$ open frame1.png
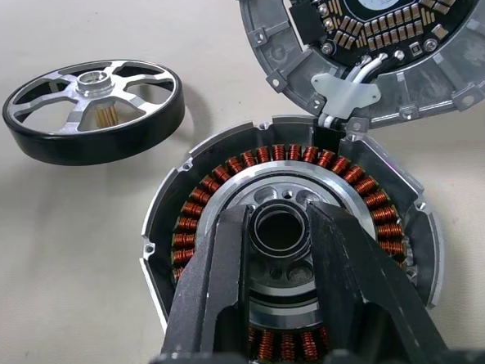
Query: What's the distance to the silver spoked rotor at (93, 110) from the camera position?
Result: 15.2 cm
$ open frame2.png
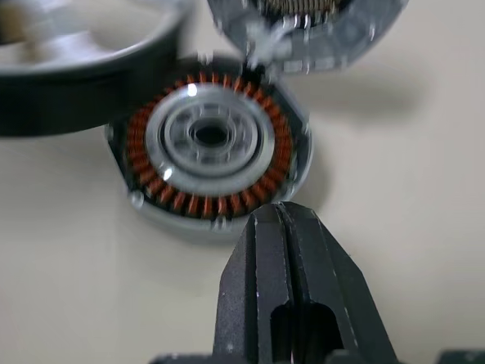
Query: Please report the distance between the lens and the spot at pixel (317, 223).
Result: 7.9 cm
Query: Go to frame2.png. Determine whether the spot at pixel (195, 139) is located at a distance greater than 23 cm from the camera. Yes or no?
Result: No
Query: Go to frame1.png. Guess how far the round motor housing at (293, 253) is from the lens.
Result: 10.0 cm
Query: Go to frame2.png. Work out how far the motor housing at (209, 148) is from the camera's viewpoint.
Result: 14.8 cm
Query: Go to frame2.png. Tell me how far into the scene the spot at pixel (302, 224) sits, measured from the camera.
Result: 7.8 cm
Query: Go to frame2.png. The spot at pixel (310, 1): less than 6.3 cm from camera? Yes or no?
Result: No
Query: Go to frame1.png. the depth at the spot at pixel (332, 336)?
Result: 7.6 cm
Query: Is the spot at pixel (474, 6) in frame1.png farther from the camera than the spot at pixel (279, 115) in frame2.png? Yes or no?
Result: No
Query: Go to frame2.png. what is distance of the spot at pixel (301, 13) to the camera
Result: 15.3 cm
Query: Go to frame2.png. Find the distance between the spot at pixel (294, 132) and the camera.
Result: 16.3 cm
